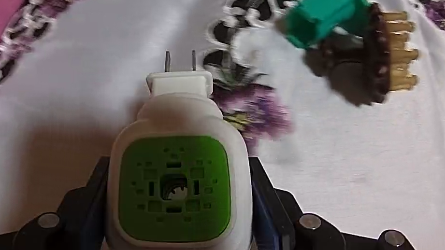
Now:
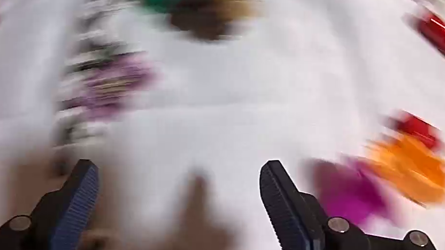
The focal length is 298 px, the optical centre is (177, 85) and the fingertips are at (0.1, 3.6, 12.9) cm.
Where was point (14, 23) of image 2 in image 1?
[118, 0]
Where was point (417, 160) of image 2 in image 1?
out of view
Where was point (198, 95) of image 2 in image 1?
[325, 163]
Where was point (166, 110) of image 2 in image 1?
[286, 169]
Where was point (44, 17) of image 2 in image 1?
[161, 5]
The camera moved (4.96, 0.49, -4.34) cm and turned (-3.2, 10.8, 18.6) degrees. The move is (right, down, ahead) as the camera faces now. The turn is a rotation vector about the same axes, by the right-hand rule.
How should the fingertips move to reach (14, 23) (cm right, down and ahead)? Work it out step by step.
In image 1: (118, 0)
Lens distortion: too large to triangulate
Depth by eye ≈ 26.0 cm
Right of the camera ≈ -16.3 cm
Down from the camera ≈ -6.2 cm
Offset = (right, down, depth) − fingertips = (-16.3, -6.2, 26.0) − (0.1, 3.6, 12.9) = (-16.4, -9.8, 13.1) cm
Between the fingers? no
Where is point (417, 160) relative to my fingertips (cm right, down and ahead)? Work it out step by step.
In image 1: out of view, so can't triangulate
Depth by eye ≈ 15.6 cm
Right of the camera ≈ 17.0 cm
Down from the camera ≈ 5.3 cm
Offset = (right, down, depth) − fingertips = (17.0, 5.3, 15.6) − (0.1, 3.6, 12.9) = (16.9, 1.7, 2.7) cm
Between the fingers? no
